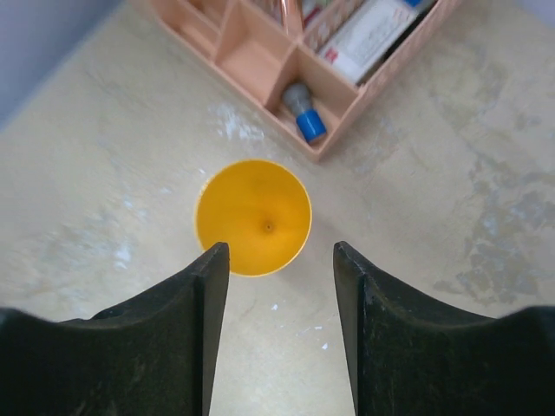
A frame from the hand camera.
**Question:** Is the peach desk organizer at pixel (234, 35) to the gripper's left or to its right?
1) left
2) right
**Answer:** 1

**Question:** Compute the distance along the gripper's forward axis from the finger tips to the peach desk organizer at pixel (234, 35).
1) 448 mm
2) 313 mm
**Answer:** 2

